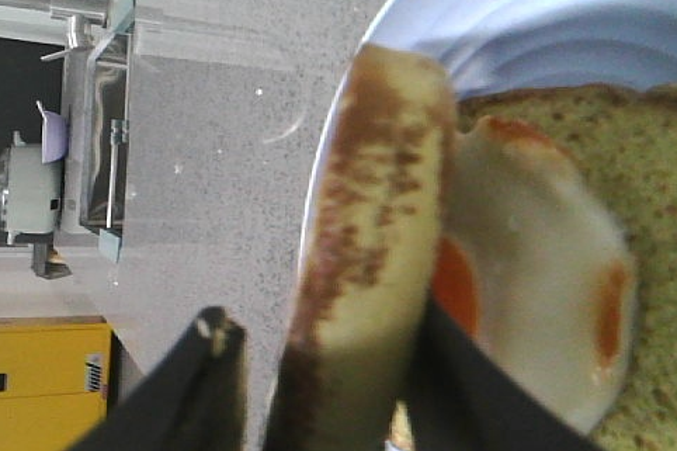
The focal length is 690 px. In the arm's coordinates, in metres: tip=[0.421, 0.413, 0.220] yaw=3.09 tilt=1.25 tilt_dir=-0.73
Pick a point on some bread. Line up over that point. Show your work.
Bread: at (375, 221)
Where the gripper would land: (607, 353)
Error right in the picture ≈ 0.024 m (measured parallel to the ground, though from here the point appears left of the landing spot)
Error up in the picture ≈ 0.018 m
Picture right, in the arm's axes = (cos(yaw), sin(yaw)) = (cos(3.09), sin(3.09)) = (-0.999, 0.052)
Picture up, in the arm's axes = (-sin(yaw), cos(yaw)) = (-0.052, -0.999)
Move = error right × picture right + error up × picture up = 0.024 × (-0.999, 0.052) + 0.018 × (-0.052, -0.999) = (-0.025, -0.017) m
Goal = tip + move = (0.421, 0.413) + (-0.025, -0.017) = (0.396, 0.396) m
Length of the move = √((-0.025)² + (-0.017)²) = 0.030 m
Lined up before the move (within 0.02 m)? 0.030 ≥ 0.02, so no
